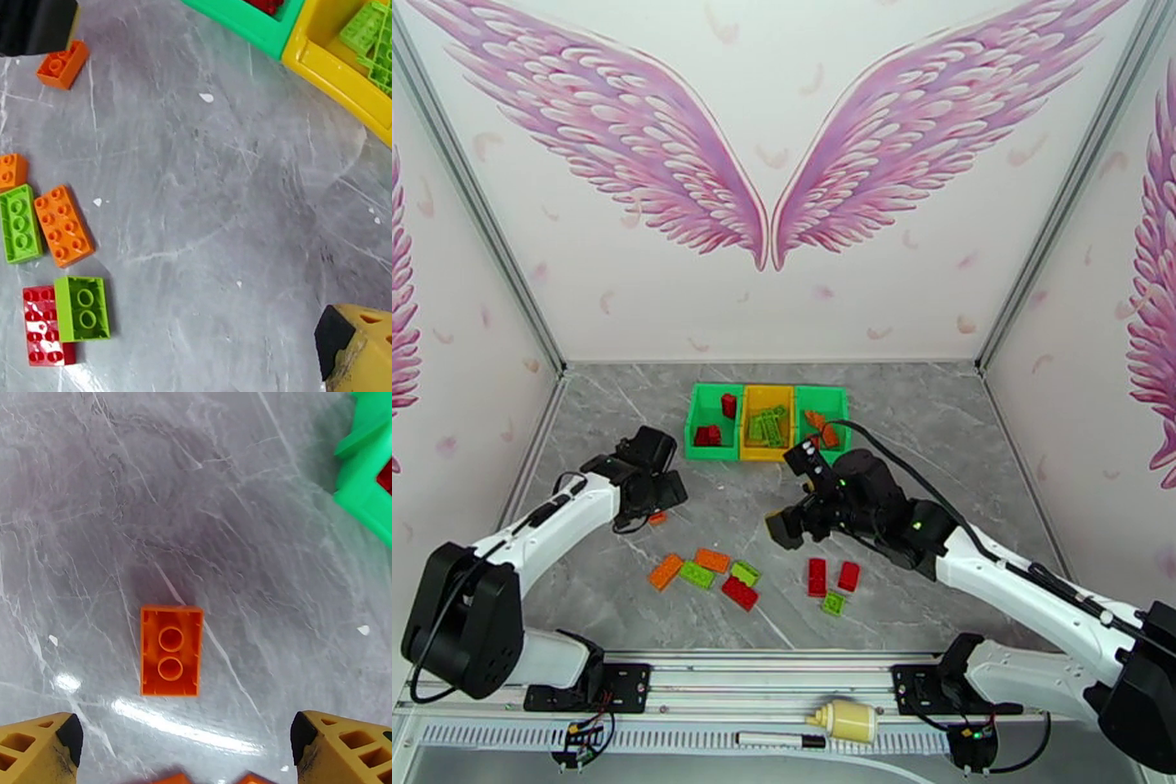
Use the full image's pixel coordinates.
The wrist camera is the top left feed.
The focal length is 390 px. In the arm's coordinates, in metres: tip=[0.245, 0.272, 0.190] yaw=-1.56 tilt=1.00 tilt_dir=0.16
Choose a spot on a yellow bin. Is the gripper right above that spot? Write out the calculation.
Yellow bin: at (324, 58)
Spot straight below the gripper: (213, 332)
Error right in the image ~ 0.105 m
Error up in the image ~ 0.184 m
Image right, in the arm's axes = (cos(yaw), sin(yaw)) = (cos(-1.56), sin(-1.56)) = (0.011, -1.000)
Image up, in the arm's axes = (-sin(yaw), cos(yaw)) = (1.000, 0.011)
Move = error right * image right + error up * image up = 0.105 * (0.011, -1.000) + 0.184 * (1.000, 0.011) = (0.185, -0.103) m
Target = tip + move = (0.245, 0.272) + (0.185, -0.103) = (0.430, 0.169) m
Distance to move = sqrt(0.185**2 + (-0.103)**2) = 0.212 m
Lined up (within 0.02 m)? 0.212 >= 0.02, so no
